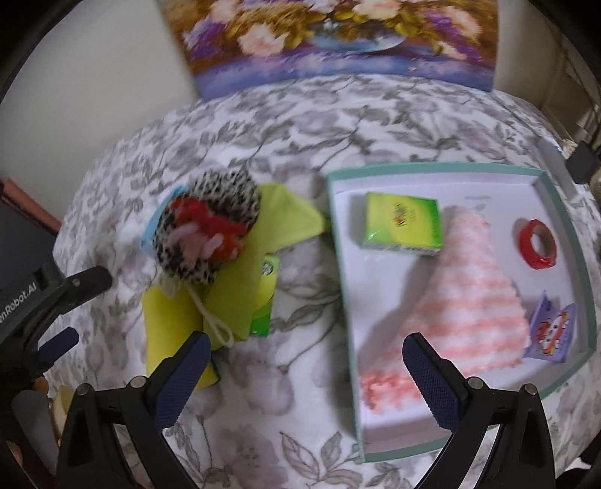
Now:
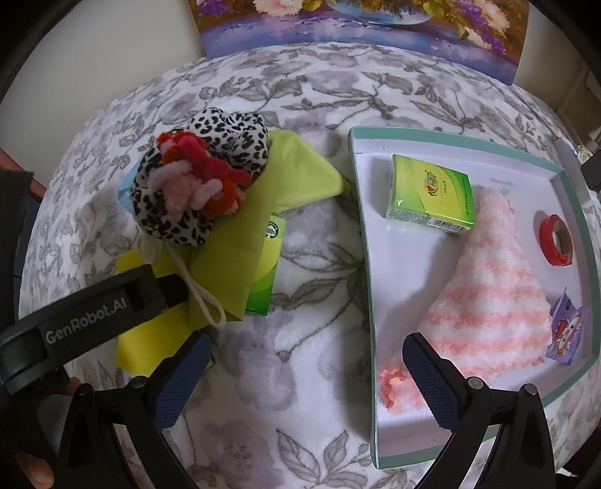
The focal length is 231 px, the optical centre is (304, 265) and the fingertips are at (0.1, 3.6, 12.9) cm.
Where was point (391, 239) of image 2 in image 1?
[369, 267]
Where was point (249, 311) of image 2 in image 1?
[253, 334]
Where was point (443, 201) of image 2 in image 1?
[411, 229]
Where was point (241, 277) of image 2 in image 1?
[244, 306]
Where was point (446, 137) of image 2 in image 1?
[417, 167]
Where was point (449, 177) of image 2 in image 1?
[417, 206]
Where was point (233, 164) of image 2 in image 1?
[231, 219]
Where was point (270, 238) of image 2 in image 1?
[266, 274]
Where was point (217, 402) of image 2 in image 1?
[230, 410]
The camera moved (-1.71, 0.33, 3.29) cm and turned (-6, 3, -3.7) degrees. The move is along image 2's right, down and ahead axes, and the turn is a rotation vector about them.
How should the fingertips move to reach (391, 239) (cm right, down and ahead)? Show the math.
Match in image 1: (369, 267)
Lens distortion: too large to triangulate
Depth ≈ 15.0 cm
Right of the camera ≈ 6.0 cm
Down from the camera ≈ -1.7 cm
Offset = (right, down, depth) - fingertips = (6.0, -1.7, 15.0) - (0.1, 3.6, 12.9) = (5.9, -5.3, 2.1) cm
Between the fingers? no
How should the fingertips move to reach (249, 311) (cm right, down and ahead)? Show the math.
Match in image 1: (253, 334)
Lens distortion: too large to triangulate
Depth ≈ 13.0 cm
Right of the camera ≈ -3.2 cm
Down from the camera ≈ 2.7 cm
Offset = (right, down, depth) - fingertips = (-3.2, 2.7, 13.0) - (0.1, 3.6, 12.9) = (-3.3, -0.9, 0.1) cm
Between the fingers? maybe
